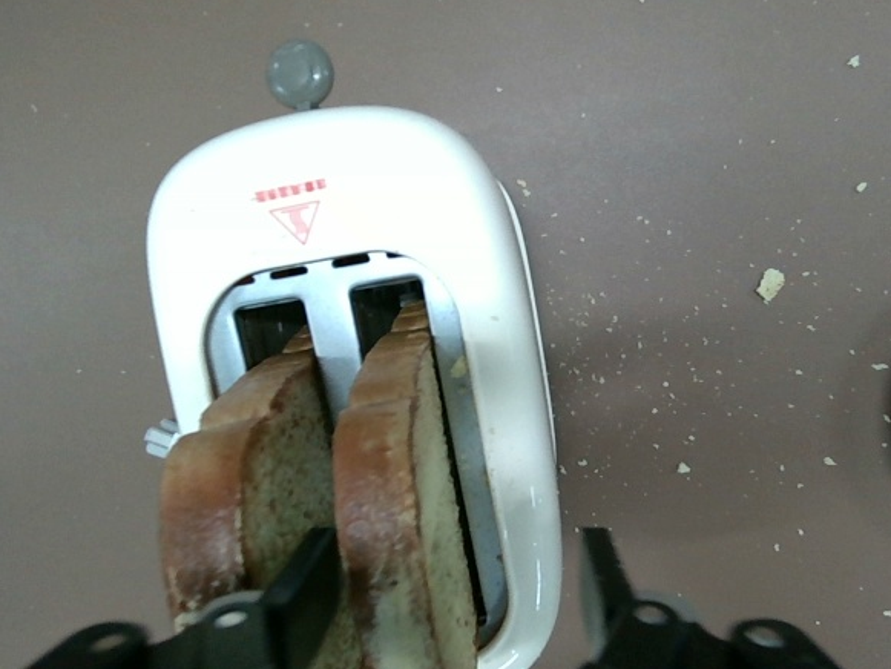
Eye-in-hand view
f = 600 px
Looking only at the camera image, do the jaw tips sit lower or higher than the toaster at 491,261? lower
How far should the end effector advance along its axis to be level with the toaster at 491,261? 43 millimeters
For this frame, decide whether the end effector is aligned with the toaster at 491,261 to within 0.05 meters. nope
